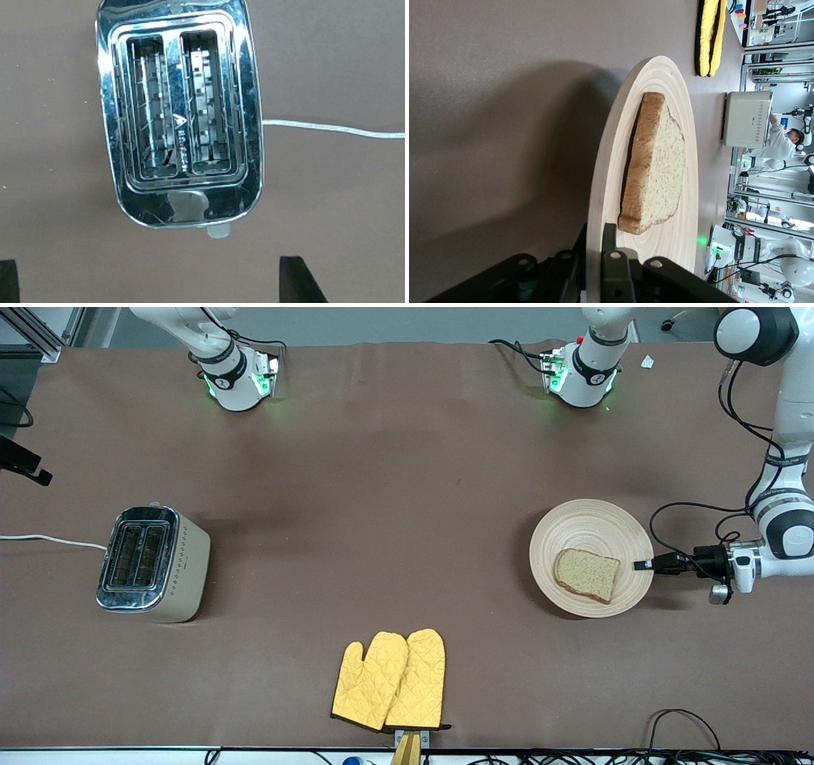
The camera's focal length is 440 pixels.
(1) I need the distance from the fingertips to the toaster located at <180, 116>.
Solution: 27.0 cm
